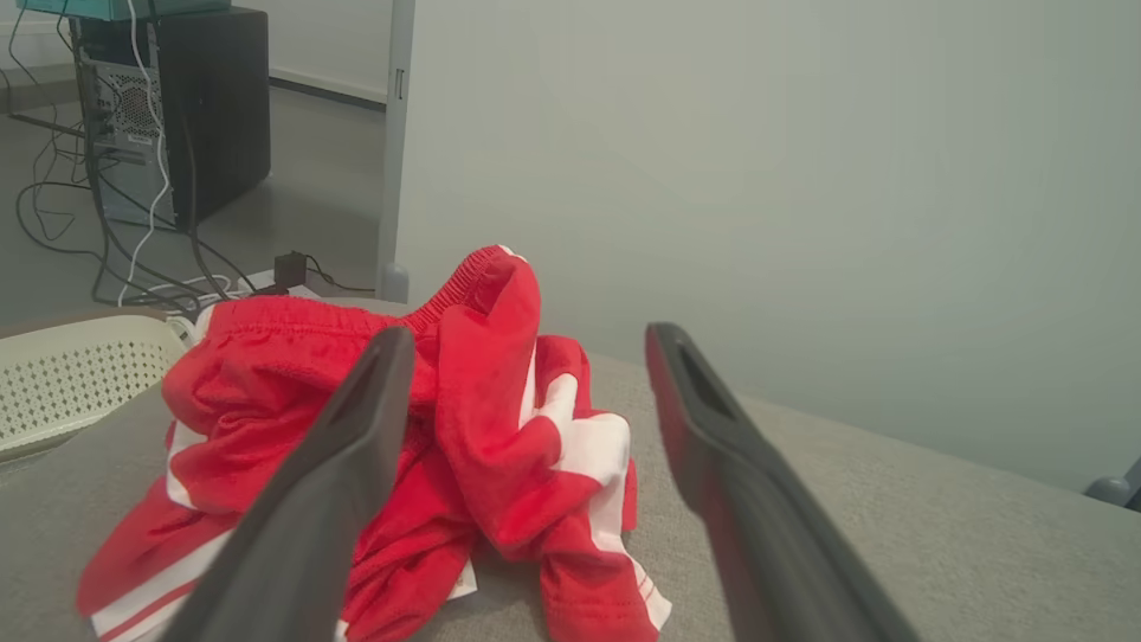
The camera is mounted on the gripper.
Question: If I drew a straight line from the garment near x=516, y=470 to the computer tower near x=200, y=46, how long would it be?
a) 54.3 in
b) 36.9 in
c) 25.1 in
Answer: a)

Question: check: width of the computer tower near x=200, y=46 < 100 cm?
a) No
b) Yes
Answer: b)

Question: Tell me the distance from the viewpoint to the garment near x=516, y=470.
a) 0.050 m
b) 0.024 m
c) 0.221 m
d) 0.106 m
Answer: c)

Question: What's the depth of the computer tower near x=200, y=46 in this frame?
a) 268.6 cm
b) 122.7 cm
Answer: b)

